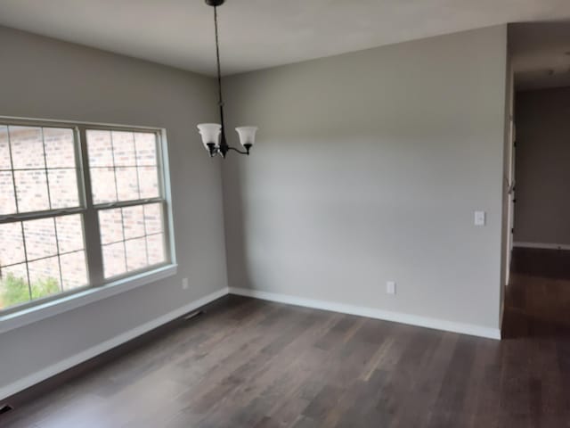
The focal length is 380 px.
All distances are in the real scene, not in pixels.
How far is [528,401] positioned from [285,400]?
5.35 feet

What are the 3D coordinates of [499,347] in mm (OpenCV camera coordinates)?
(1851, 1151, 3312)

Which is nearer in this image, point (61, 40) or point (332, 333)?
point (61, 40)

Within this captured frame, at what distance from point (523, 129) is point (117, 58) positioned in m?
6.52

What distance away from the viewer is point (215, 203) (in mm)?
4797

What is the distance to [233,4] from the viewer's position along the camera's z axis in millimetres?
2576

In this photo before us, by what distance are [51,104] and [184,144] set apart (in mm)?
1445

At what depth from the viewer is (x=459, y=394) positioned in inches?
105

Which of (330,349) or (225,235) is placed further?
(225,235)

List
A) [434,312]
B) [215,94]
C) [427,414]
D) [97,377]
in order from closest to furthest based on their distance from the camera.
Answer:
[427,414] < [97,377] < [434,312] < [215,94]

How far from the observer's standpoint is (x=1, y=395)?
2.81 m

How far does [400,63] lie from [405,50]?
0.12 metres

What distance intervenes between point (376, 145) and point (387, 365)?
6.72 feet

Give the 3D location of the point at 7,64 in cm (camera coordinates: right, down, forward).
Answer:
(-203, -109, 280)

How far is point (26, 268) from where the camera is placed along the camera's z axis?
3008 millimetres

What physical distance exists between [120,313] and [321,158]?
256 centimetres

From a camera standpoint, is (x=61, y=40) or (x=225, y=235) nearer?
(x=61, y=40)

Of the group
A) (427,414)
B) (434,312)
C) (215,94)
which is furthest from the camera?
(215,94)

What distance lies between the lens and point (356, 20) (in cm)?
296

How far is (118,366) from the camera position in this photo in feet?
10.6

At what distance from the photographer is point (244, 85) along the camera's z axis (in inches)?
180

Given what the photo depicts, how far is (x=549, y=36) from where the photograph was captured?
351 cm

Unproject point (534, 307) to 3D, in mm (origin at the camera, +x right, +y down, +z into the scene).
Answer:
(2719, 1013, 4172)
